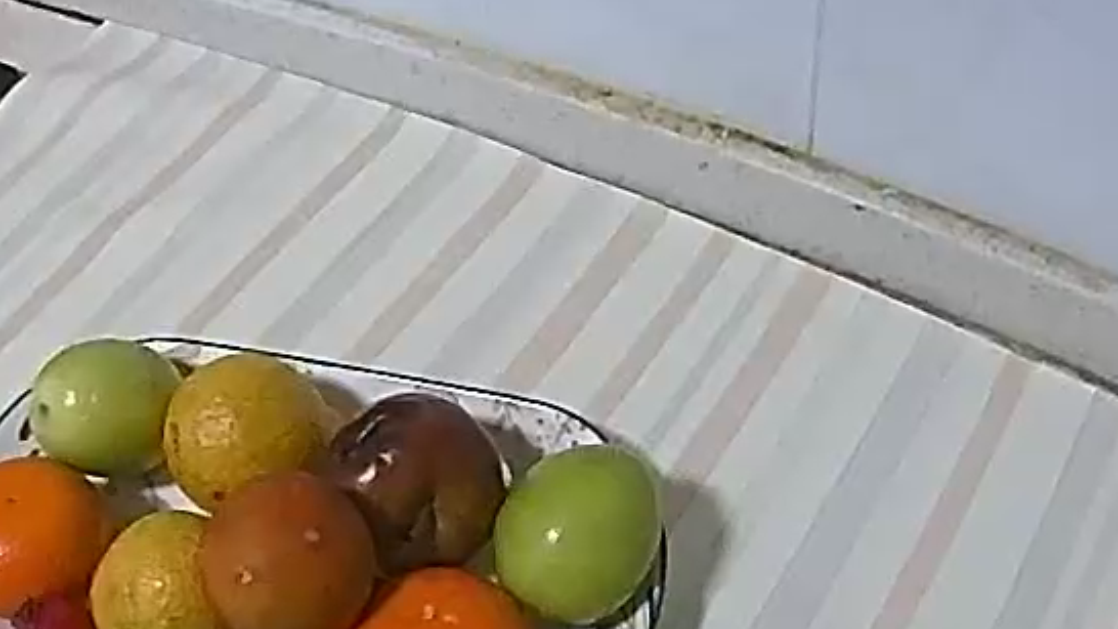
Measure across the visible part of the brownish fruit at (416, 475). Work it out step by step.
Real size ~ 6.0 cm
Edges: (370, 406), (470, 556)
Size in pixels = sqrt((470 - 370)**2 + (556 - 406)**2) = 180 px
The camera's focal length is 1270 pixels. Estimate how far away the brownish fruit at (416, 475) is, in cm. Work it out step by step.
Depth = focal length * real size / size in pixels = 1270 * 6.0 / 180 = 42.3 cm
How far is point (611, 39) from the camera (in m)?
0.53
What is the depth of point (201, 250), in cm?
58.2
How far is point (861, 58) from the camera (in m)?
0.46
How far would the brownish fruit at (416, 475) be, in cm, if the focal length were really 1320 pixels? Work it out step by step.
Depth = focal length * real size / size in pixels = 1320 * 6.0 / 180 = 44.0 cm
